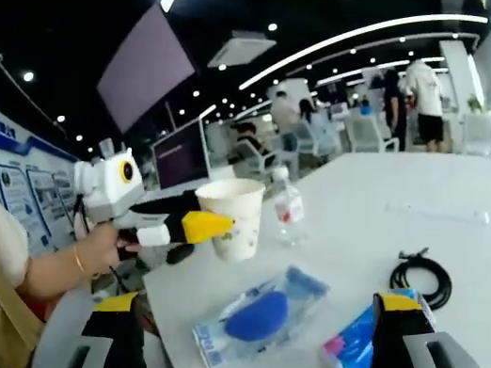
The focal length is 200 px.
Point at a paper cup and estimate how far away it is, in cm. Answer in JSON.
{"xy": [234, 199], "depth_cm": 18.5}
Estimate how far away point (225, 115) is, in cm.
461.6
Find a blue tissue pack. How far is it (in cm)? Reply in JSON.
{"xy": [269, 312], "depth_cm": 27.3}
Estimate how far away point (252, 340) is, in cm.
23.8
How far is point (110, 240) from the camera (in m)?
0.19
